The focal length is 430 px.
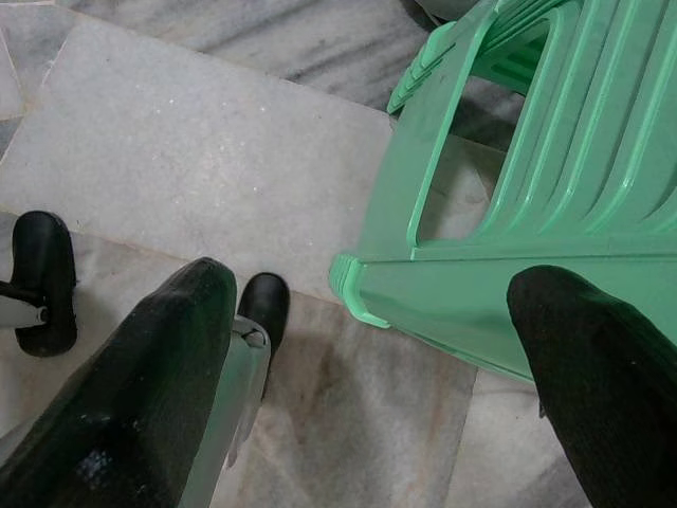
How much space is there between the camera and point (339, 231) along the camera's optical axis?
0.666 meters

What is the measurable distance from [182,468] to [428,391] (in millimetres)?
660

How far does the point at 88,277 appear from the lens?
2.066 feet

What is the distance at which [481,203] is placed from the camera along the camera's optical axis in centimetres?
69.4

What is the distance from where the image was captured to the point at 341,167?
662 millimetres

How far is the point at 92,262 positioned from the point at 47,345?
12.5 centimetres

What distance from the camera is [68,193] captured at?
2.047ft

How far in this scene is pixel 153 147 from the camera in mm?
634

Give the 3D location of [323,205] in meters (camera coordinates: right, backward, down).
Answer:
(-0.021, -0.662, -0.061)

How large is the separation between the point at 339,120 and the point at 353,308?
0.302 m

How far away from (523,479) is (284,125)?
2.245 feet

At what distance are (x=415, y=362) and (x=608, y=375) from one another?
638mm

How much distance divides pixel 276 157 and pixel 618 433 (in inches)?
24.53

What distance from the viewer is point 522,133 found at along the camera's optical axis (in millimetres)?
332

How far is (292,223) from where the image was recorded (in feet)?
2.162

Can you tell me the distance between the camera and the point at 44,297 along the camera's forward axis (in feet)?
1.928

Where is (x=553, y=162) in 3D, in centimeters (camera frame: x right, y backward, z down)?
(14.5, -29.0, -5.6)

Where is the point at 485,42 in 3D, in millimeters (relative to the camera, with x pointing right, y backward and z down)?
(149, -434, -203)
